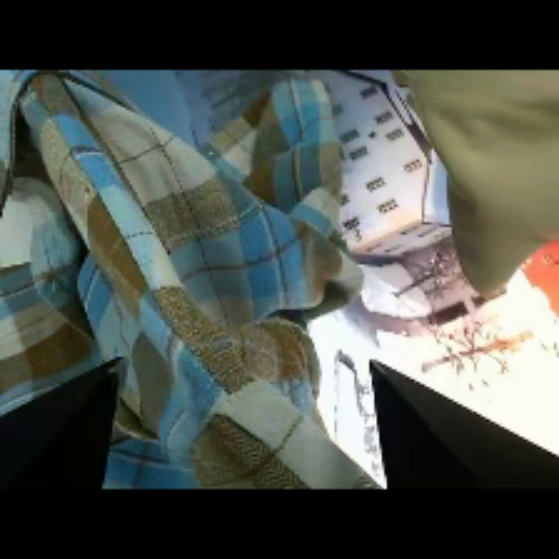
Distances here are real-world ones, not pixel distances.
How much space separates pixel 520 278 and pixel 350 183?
0.171 m

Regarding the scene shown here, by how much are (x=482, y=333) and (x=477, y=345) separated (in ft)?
0.036

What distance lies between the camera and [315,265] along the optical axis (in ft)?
1.462

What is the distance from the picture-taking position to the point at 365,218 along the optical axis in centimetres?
51.7

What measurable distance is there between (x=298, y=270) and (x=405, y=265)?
122 millimetres

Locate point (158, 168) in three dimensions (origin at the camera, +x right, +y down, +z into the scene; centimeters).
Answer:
(-5.0, -8.5, 34.4)

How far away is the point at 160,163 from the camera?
13.51 inches

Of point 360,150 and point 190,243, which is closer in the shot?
point 190,243

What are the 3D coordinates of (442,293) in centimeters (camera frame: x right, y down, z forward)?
(16.8, -1.4, 47.8)

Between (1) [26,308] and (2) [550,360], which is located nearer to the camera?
(2) [550,360]

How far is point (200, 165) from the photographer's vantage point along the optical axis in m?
0.360

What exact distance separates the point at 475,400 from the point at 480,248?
122 mm

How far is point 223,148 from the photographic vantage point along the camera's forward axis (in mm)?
598

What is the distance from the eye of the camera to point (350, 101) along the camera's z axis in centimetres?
57.2

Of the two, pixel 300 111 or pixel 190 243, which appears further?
pixel 300 111

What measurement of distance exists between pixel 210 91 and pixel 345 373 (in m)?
0.375

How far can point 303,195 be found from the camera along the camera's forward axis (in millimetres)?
535

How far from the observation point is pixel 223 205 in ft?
1.243

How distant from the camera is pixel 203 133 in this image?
63.1cm

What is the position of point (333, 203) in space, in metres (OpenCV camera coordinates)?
(0.084, -0.098, 0.527)

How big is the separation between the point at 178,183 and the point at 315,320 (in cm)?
19.8
